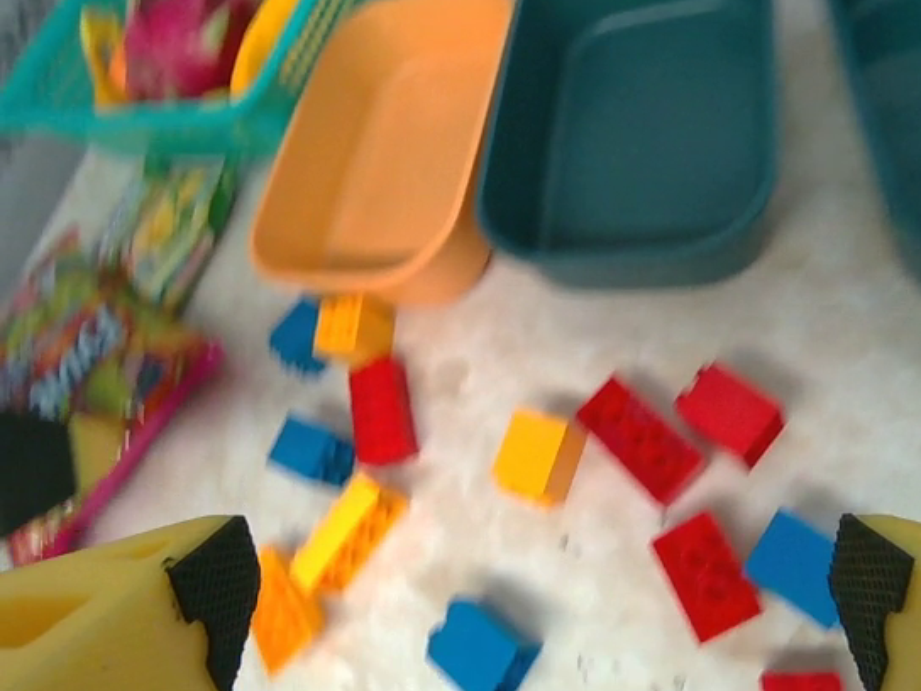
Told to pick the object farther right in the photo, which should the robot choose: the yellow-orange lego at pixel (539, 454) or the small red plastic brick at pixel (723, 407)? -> the small red plastic brick
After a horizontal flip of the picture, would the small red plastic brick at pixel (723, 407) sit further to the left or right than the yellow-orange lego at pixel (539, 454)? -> left
